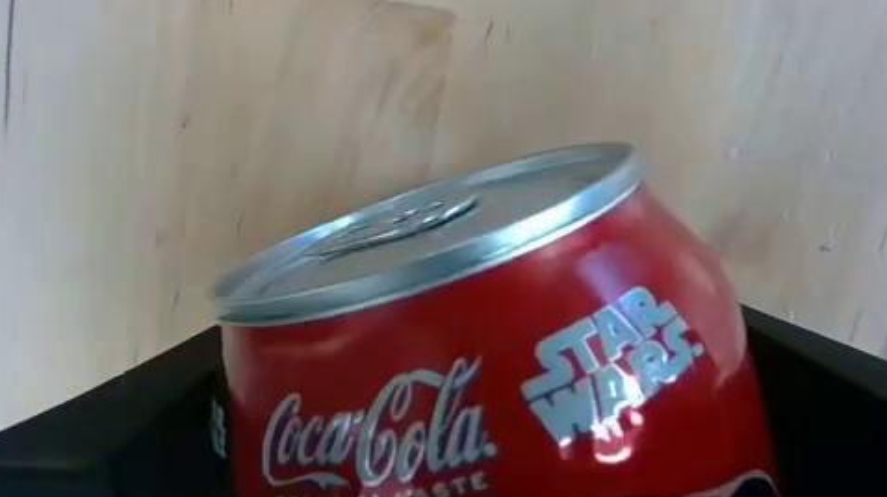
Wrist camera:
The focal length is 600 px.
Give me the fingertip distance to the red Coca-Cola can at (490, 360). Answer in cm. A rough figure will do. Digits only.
5
